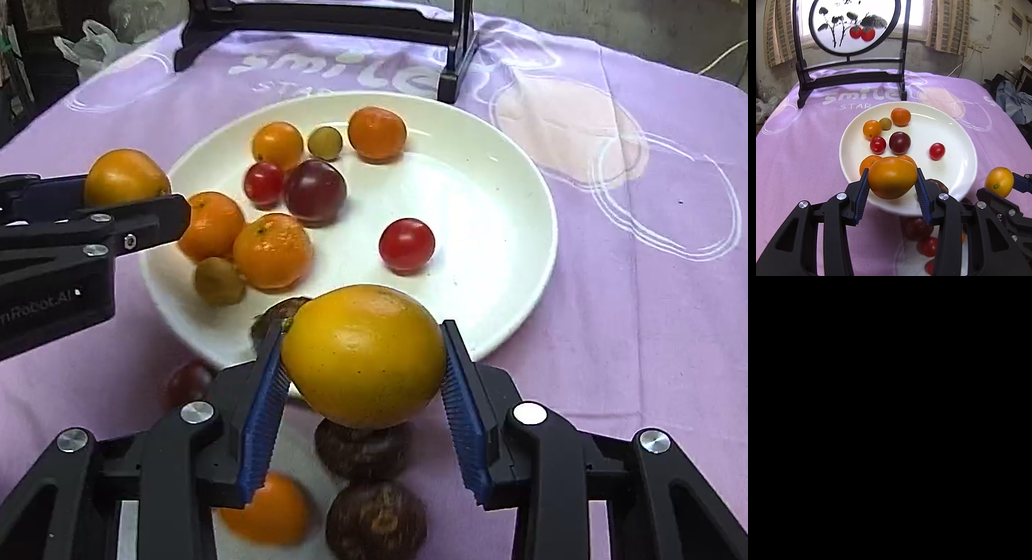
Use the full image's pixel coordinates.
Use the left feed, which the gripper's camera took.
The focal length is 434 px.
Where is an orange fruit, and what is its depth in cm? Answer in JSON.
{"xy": [362, 364], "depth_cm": 9.3}
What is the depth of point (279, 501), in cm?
14.6
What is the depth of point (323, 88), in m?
0.40
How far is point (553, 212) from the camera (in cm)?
23.7
